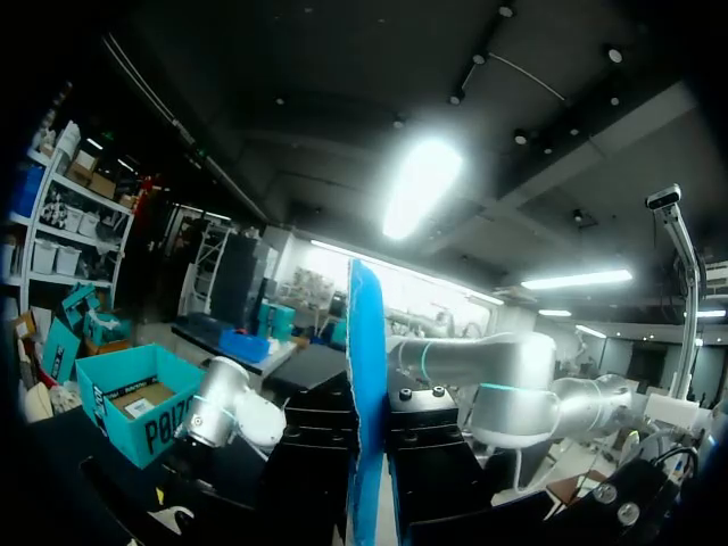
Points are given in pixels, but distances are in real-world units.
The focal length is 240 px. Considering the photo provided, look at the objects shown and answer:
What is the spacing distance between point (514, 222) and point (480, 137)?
187.1 cm

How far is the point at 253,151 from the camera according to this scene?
3.542 meters

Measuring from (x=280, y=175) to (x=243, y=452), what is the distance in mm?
4841

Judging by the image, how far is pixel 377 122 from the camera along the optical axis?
2361mm

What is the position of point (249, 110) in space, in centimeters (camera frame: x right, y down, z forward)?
(-171.5, -239.6, 244.4)

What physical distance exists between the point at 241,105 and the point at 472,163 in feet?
10.592

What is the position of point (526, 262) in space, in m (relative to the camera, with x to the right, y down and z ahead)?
(3.397, -0.401, 4.483)

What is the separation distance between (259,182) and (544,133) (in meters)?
4.767

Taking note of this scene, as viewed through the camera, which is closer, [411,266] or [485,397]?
[485,397]

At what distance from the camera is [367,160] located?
3.092 metres

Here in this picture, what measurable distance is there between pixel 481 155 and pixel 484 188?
61.9cm

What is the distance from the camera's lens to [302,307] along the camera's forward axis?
5.642m

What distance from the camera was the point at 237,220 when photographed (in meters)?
5.024

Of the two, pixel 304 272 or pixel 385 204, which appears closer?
pixel 385 204

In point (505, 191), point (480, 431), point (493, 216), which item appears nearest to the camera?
point (480, 431)

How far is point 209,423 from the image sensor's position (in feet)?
1.024

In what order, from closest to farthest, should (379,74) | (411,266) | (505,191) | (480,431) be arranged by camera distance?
(480,431) → (379,74) → (505,191) → (411,266)

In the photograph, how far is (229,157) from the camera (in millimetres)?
3184

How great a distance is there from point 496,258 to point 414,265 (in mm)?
1964

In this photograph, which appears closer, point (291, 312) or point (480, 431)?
point (480, 431)

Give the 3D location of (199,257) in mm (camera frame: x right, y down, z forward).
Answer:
(-3346, -446, 3815)

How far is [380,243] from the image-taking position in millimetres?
5675

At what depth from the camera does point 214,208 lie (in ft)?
14.303
